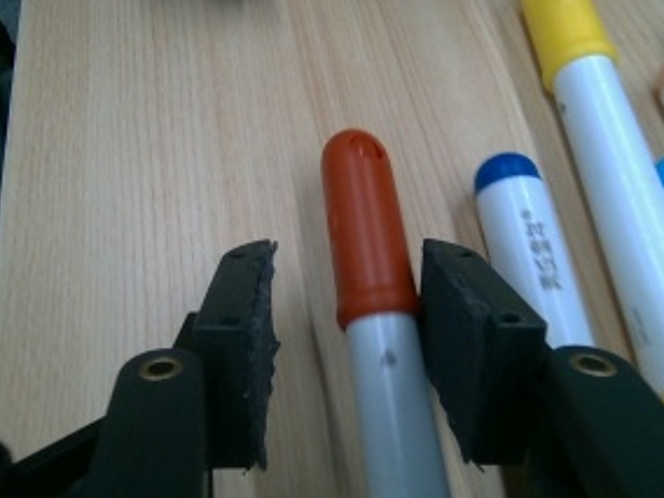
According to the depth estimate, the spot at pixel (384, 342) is 85 millimetres from the camera.
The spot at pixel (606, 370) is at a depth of 65 millimetres.
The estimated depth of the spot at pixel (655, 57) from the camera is 151 millimetres.
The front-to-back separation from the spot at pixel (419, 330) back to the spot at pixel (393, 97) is 53 millimetres.
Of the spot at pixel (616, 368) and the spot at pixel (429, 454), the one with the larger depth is the spot at pixel (429, 454).
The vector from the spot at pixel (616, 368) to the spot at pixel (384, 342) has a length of 33 millimetres.
